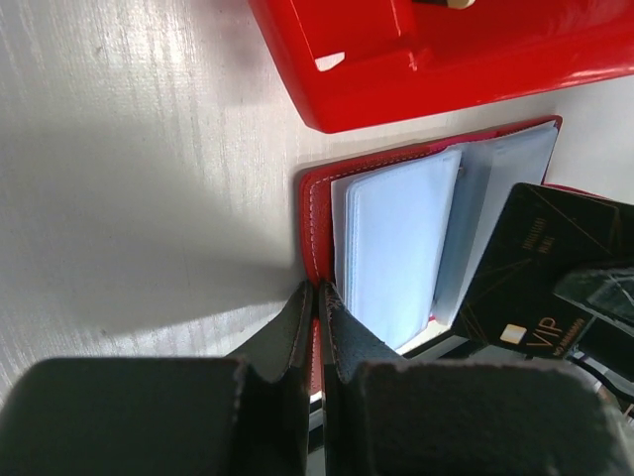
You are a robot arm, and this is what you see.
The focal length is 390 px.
distance between the surface at column 156, row 287 and the surface at column 320, row 274: 0.056 metres
the surface at column 39, row 35 compared to the surface at column 156, row 287, nearer: The surface at column 39, row 35
the surface at column 310, row 75 to the surface at column 340, row 232 straight line: 0.067 metres
which nearer the surface at column 310, row 75 or the surface at column 320, row 274: The surface at column 310, row 75
the surface at column 340, row 232 z-depth: 0.135 metres
the surface at column 240, row 84 depth from viewpoint: 0.099 metres
the surface at column 600, row 291 distance from lens: 0.150 metres
